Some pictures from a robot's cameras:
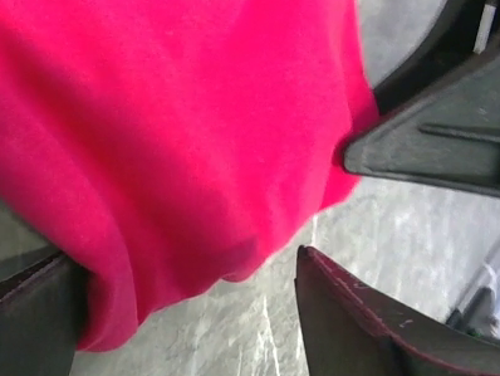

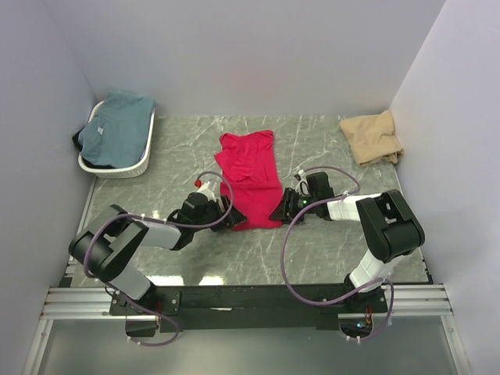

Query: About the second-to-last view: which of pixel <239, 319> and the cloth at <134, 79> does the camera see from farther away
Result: Pixel <239, 319>.
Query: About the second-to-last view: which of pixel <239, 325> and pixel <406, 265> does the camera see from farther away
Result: Pixel <406, 265>.
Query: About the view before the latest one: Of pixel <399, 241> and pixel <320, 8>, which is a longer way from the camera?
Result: Pixel <399, 241>.
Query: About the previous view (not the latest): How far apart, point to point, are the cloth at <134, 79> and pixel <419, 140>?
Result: Approximately 13.2 cm.
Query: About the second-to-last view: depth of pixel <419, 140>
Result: Approximately 21.6 cm.
